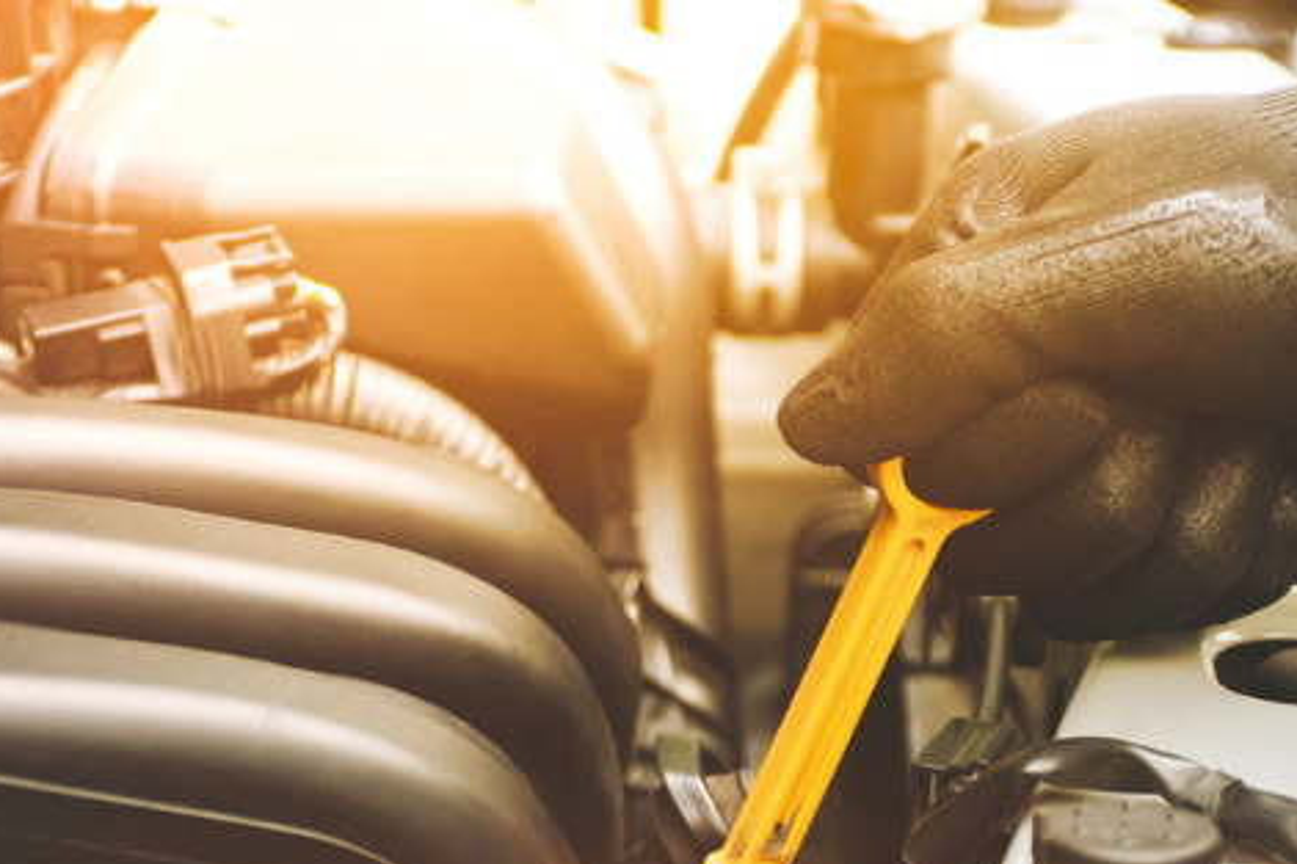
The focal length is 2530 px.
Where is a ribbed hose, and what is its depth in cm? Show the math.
Pixel: (387, 412)
Opposite edges: (205, 401), (536, 481)
Apparent size = √((536 - 205)² + (481 - 401)²) = 341 px
Physical size ≈ 9.0 cm
Distance = focal length · physical size / apparent size = 2530 · 9.0 / 341 = 66.8 cm
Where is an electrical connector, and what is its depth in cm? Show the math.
Pixel: (191, 324)
Opposite edges: (26, 346), (340, 302)
Apparent size = √((340 - 26)² + (346 - 302)²) = 317 px
Physical size ≈ 8.0 cm
Distance = focal length · physical size / apparent size = 2530 · 8.0 / 317 = 63.8 cm
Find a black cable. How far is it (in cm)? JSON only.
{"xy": [1243, 821], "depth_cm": 47.8}
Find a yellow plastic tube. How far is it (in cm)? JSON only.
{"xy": [826, 708], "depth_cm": 53.1}
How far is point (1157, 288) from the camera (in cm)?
52.1
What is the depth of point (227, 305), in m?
0.634
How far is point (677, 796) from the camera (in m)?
0.565
